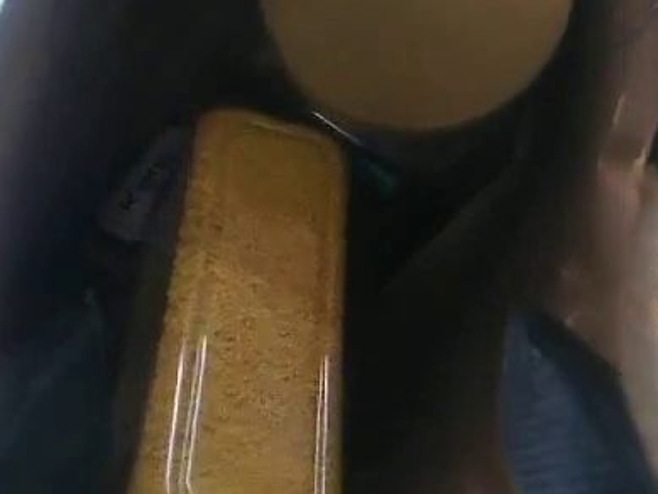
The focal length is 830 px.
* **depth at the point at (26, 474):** 9 cm
